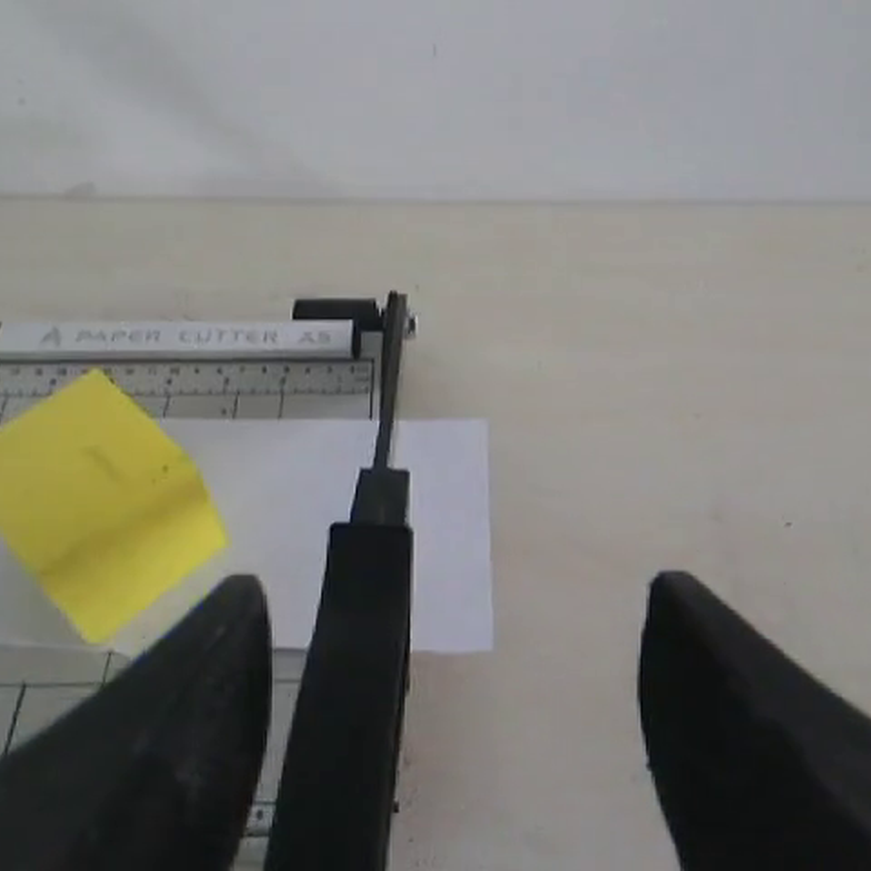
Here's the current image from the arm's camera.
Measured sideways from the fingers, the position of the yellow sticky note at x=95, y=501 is twelve centimetres to the left.
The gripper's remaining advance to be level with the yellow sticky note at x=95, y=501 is seventeen centimetres.
